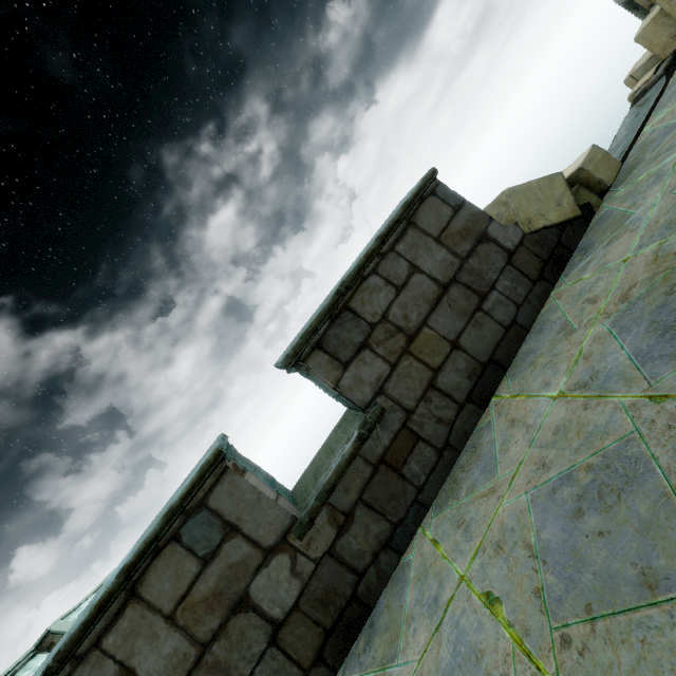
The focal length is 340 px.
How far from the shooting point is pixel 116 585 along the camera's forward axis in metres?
2.26

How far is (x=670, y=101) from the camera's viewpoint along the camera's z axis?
3623mm

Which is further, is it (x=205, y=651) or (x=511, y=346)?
(x=511, y=346)

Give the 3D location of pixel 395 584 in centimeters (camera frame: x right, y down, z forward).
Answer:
(41, 176, 241)

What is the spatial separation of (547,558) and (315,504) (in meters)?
1.52

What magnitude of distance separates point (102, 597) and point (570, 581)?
275 cm

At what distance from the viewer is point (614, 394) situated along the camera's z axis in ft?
5.83

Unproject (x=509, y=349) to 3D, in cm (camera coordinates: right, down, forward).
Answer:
(154, 10, 303)

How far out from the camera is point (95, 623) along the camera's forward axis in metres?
2.22

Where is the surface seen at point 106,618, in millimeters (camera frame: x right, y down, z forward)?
(-1541, 1864, 2246)

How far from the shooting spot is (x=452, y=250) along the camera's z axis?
3170 mm

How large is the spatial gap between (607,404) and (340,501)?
72.7 inches

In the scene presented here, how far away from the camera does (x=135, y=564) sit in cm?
231

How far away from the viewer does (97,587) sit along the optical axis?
2086 centimetres

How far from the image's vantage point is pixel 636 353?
182 cm

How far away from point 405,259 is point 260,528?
250 centimetres

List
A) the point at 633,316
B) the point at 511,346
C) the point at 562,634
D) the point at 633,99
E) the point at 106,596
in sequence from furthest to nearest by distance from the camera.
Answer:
the point at 633,99 > the point at 511,346 > the point at 106,596 > the point at 633,316 > the point at 562,634

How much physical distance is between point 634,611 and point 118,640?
2.88 meters

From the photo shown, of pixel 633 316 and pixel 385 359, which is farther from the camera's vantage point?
pixel 385 359

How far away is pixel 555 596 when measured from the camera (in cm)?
138

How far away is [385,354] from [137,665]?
8.94 feet

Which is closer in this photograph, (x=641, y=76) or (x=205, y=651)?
(x=205, y=651)

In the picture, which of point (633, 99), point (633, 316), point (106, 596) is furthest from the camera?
point (633, 99)
